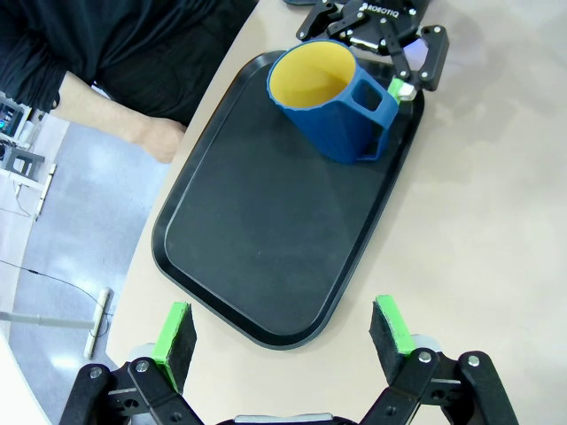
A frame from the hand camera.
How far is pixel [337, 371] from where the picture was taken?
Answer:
0.285 m.
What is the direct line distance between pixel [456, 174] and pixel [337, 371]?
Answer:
0.229 m.
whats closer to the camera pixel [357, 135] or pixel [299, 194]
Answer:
Pixel [357, 135].
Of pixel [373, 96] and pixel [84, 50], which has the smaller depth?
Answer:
Pixel [373, 96].
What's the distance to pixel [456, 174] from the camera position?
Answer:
0.289 m.
